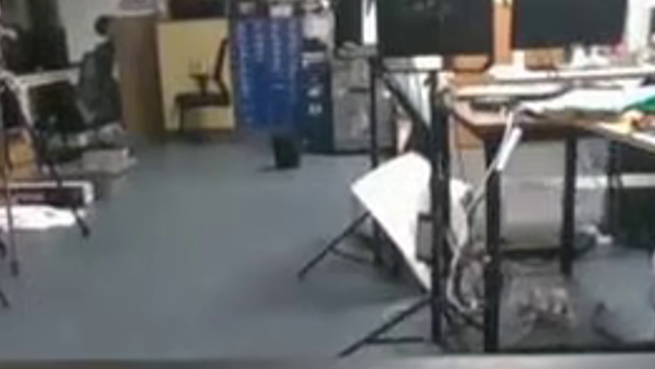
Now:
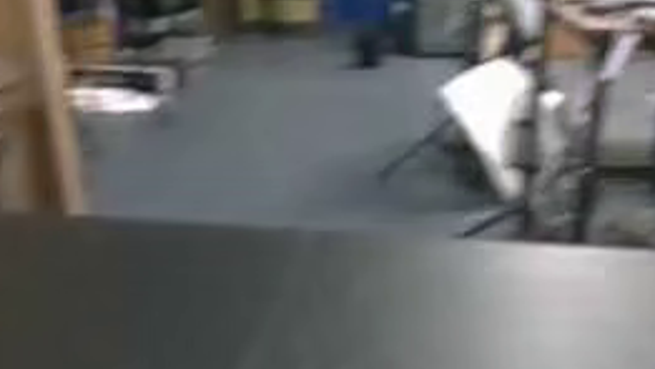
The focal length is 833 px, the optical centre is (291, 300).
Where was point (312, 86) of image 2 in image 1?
[232, 190]
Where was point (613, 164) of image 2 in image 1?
[524, 246]
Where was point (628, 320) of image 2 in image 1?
out of view
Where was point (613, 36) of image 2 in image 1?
[505, 129]
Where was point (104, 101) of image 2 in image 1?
[25, 218]
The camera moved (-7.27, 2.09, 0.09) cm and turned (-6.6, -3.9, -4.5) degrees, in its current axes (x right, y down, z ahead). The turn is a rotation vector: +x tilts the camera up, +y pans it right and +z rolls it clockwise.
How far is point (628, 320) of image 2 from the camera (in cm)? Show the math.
In image 1: out of view, so can't triangulate
Depth by eye ≈ 50.9 cm
